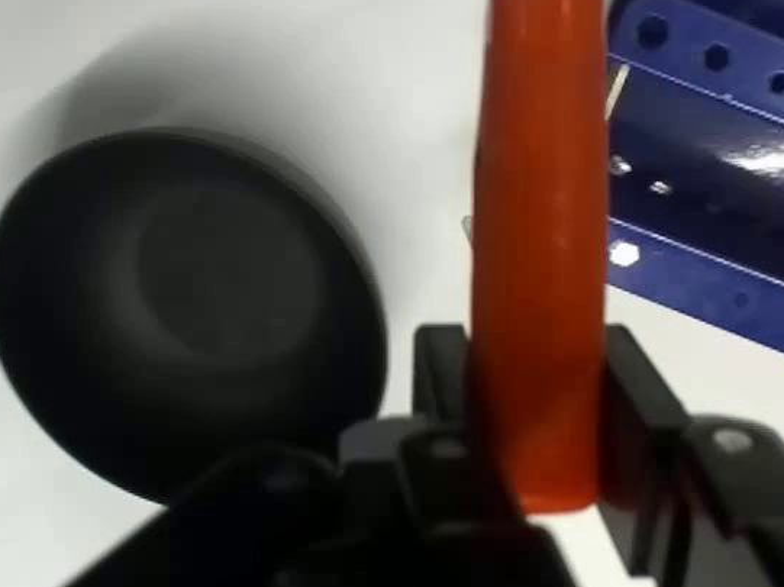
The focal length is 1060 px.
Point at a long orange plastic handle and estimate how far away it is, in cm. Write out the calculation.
Location: (538, 210)
Opposite edges: (472, 234), (604, 237)
Size in the image = √((604 − 472)² + (237 − 234)²) = 132 px
Physical size ≈ 1.9 cm
Depth = focal length × physical size / size in the image = 1060 × 1.9 / 132 = 15.3 cm
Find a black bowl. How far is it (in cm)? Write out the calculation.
Location: (184, 305)
Opposite edges: (0, 359), (357, 253)
Size in the image = √((357 − 0)² + (359 − 253)²) = 372 px
Physical size ≈ 17.0 cm
Depth = focal length × physical size / size in the image = 1060 × 17.0 / 372 = 48.4 cm
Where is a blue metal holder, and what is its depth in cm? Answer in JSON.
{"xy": [764, 138], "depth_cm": 41.5}
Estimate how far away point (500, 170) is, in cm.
15.4
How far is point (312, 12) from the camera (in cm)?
47.4
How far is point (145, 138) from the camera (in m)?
0.44
